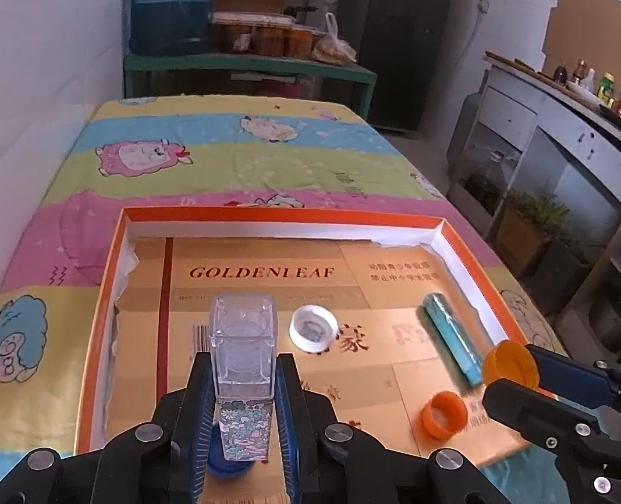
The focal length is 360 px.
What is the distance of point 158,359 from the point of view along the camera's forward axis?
0.627 feet

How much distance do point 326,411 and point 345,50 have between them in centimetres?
123.5

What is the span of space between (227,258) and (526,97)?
1.418 m

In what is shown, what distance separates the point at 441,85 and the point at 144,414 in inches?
102.32

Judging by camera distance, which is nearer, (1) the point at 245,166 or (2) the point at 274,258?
(2) the point at 274,258

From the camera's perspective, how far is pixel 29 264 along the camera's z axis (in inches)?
8.91

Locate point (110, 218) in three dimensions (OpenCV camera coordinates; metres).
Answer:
(-0.177, -0.032, 0.286)

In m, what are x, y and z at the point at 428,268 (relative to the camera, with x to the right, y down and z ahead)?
(0.112, 0.014, 0.326)

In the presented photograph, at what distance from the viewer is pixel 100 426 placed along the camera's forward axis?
0.148m

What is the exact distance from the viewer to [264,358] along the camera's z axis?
0.366ft

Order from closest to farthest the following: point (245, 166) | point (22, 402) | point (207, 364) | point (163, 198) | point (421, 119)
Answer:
point (207, 364)
point (22, 402)
point (163, 198)
point (245, 166)
point (421, 119)

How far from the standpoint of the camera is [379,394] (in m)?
0.214

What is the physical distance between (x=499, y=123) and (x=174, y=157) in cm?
141.9

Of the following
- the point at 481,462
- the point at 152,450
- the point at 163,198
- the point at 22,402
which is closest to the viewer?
the point at 152,450

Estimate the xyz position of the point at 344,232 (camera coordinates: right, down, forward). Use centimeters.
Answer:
(3.1, -1.7, 32.4)

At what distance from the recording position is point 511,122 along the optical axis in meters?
1.255

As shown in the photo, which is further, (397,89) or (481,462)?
(397,89)

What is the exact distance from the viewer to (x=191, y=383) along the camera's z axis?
0.097 metres

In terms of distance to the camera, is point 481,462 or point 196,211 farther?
point 196,211

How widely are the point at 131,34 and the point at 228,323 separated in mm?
1105

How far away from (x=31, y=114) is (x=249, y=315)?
0.342 meters

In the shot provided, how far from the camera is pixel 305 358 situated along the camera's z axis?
8.65 inches

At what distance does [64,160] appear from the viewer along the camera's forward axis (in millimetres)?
377
